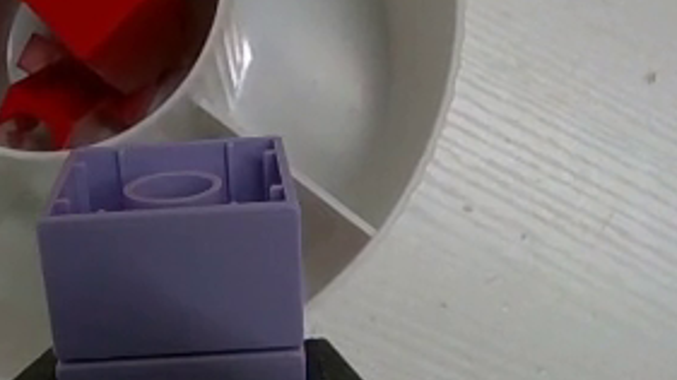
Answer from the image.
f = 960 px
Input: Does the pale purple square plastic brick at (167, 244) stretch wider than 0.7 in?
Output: yes
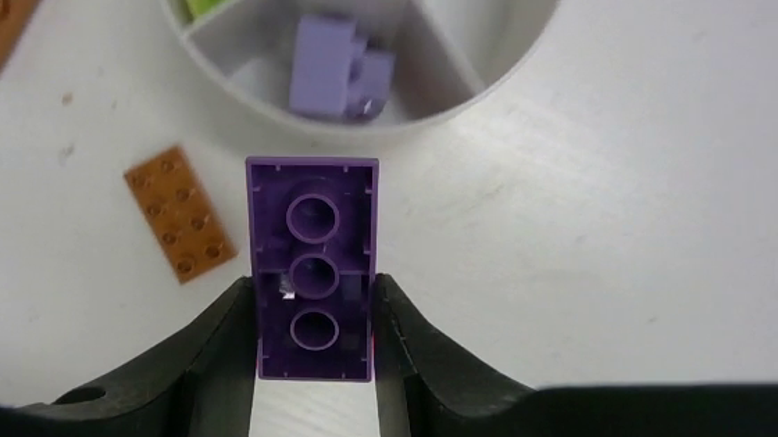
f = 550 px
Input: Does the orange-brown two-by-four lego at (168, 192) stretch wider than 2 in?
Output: no
